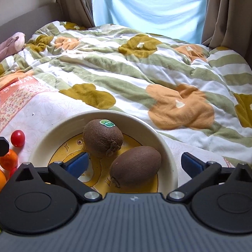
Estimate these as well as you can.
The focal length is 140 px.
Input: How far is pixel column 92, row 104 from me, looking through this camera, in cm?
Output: 55.3 cm
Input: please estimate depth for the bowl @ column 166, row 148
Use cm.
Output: 17.6 cm
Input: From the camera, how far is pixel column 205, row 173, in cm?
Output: 7.3 cm
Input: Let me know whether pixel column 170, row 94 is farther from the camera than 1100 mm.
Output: No
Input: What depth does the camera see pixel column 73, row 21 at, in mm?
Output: 1209 mm
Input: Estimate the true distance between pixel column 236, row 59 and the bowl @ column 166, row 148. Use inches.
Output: 32.8 in
